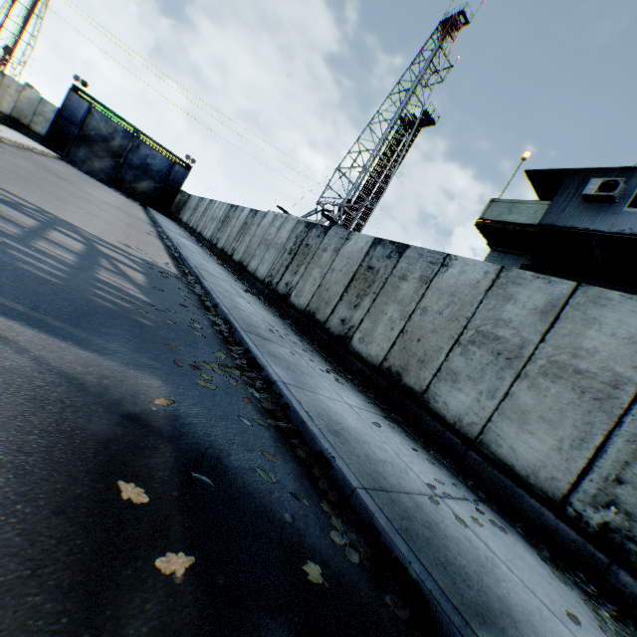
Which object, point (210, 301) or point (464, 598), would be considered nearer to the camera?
point (464, 598)

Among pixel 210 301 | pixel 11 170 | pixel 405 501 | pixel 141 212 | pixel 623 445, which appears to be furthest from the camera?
pixel 141 212

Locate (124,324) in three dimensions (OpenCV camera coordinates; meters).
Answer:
(-2.28, 0.08, 3.76)

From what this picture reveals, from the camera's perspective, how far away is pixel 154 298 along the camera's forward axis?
5.41 meters

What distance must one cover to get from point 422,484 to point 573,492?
6.53ft

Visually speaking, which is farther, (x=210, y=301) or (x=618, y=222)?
(x=618, y=222)

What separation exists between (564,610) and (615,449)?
6.61ft

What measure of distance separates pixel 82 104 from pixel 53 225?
108 ft

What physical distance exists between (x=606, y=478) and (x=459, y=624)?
3.20 meters

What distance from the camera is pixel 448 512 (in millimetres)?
3404

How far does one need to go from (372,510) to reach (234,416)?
1531 mm

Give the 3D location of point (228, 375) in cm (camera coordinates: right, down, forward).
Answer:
(-115, 73, 407)

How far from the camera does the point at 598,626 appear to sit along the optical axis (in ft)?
9.52

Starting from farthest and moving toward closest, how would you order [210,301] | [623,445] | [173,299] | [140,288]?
[210,301]
[173,299]
[140,288]
[623,445]

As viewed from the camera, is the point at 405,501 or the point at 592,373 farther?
the point at 592,373

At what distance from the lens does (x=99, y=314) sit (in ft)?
12.0

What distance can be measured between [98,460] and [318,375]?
13.7 feet

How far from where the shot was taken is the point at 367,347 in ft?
24.2

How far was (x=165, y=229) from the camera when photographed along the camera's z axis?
1778 centimetres

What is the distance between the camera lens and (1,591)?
1132 millimetres

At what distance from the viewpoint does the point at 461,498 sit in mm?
4027

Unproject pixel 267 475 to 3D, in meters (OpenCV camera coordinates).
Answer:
(-0.42, 1.28, 2.60)

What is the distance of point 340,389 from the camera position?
5.81 metres
